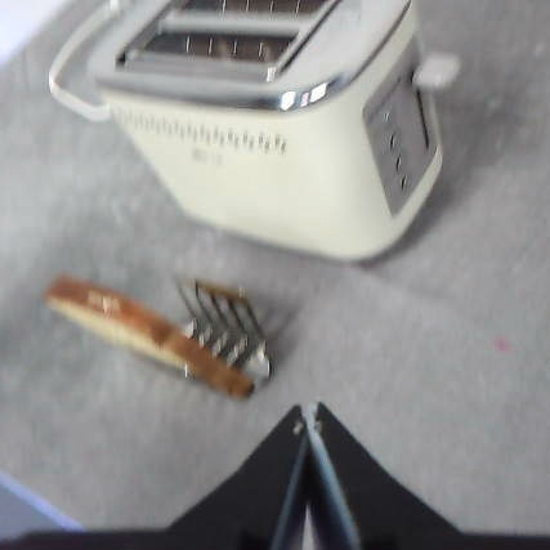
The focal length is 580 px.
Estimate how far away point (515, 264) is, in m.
0.446
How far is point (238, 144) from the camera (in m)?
0.403
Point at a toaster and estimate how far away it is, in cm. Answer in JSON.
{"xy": [280, 115], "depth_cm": 35.9}
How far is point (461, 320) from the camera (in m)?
0.434
